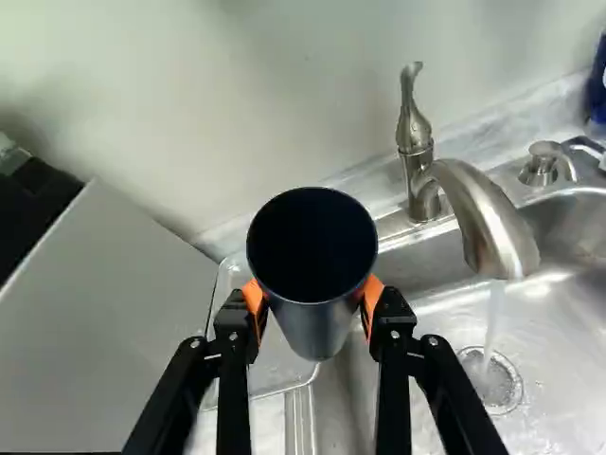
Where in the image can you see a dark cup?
[311,326]

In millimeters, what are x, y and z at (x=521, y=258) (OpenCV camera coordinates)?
(159, 16, 169)

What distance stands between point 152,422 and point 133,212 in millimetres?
422

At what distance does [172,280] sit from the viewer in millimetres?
430

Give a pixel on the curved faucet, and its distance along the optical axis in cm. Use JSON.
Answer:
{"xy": [473, 210], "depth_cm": 18.8}

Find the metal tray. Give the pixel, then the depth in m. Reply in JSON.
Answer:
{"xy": [274, 368], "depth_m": 0.379}

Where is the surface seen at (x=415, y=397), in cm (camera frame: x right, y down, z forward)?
(20.7, 32.1, 44.8)

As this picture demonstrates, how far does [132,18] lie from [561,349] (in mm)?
851

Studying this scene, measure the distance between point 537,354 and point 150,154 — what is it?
80.8cm

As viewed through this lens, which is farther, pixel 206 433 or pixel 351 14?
pixel 206 433

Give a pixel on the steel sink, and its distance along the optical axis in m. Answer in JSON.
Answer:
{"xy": [558, 356], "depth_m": 0.396}

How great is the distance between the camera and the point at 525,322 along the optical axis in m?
0.445

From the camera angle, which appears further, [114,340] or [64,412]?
[114,340]

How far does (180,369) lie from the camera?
106 mm

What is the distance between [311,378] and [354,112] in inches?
16.92

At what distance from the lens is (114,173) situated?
0.432 m

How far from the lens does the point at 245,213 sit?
534 mm

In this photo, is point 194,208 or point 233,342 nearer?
point 233,342

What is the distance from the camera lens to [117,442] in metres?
0.270

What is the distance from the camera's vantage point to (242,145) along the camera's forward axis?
0.416 m

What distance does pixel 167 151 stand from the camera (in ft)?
1.348
